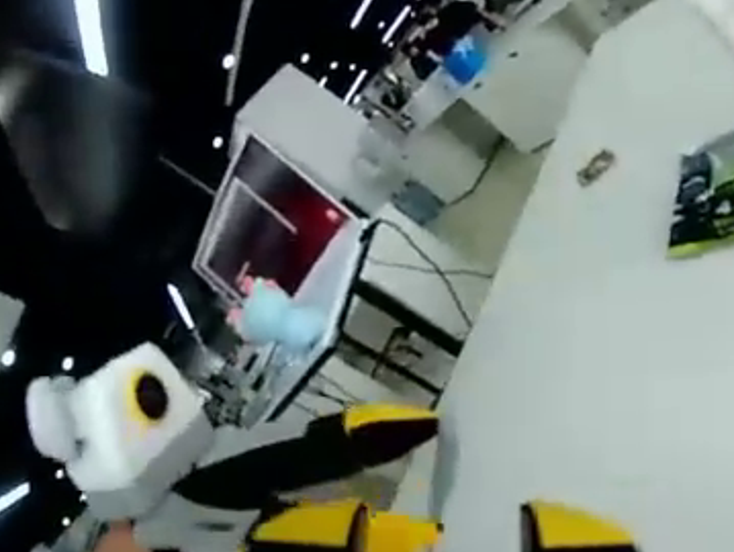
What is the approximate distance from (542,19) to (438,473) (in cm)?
269.8

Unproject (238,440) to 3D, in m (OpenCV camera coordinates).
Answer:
(-0.069, 0.082, 0.204)

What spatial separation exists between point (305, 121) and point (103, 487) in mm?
4690

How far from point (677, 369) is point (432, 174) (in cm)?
385.2

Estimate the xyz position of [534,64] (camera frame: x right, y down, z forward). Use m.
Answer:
(1.016, -1.399, 2.381)

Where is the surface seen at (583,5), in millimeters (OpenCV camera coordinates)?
(1429, -2003, 2336)

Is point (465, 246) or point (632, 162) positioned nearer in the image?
point (632, 162)

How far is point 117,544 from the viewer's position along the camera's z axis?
0.149m

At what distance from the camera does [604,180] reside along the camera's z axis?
474 millimetres

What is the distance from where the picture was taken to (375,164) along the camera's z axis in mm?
4387

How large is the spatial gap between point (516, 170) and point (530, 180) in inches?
17.73

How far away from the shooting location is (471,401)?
1.491 feet

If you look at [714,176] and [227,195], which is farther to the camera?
[227,195]

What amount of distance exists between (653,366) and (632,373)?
0.062 ft

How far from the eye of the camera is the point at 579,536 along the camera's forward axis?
0.076 metres

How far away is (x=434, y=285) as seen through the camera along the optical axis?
2182 millimetres

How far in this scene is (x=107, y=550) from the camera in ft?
0.485

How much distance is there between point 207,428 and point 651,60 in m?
0.786

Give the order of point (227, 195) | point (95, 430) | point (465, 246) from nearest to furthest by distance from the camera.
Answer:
point (95, 430)
point (227, 195)
point (465, 246)

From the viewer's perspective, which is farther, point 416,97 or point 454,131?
point 454,131

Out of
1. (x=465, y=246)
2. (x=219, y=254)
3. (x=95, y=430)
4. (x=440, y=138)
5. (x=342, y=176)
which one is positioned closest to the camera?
(x=95, y=430)

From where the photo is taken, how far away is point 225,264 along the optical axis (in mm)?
799

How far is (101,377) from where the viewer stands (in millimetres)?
164
